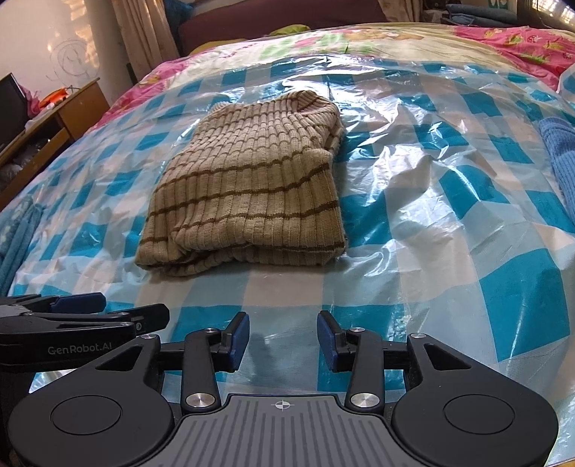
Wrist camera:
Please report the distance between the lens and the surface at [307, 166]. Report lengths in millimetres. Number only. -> 201
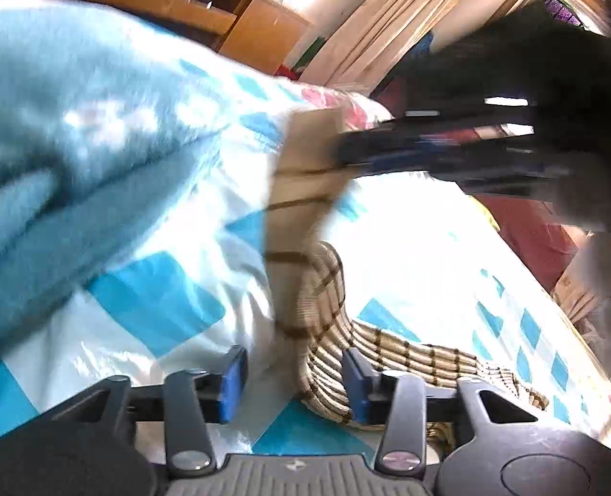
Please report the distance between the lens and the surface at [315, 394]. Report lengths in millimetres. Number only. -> 149
